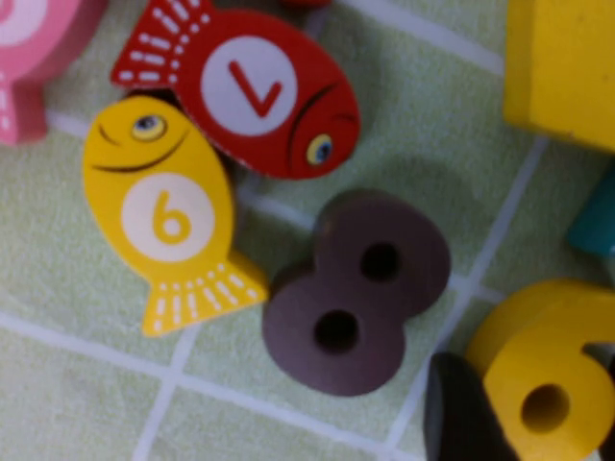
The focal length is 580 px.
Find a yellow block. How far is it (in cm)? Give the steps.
Position in the image: (552, 394)
Endpoints: (477, 370), (605, 370)
Size in pixels = 605 - 477 = 128 px
True size ≈ 2.4 cm
Distance = focal length · true size / size in pixels = 580 · 2.4 / 128 = 10.9 cm
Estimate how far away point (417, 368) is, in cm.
12.2
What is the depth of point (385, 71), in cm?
10.8
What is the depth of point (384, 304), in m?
0.10
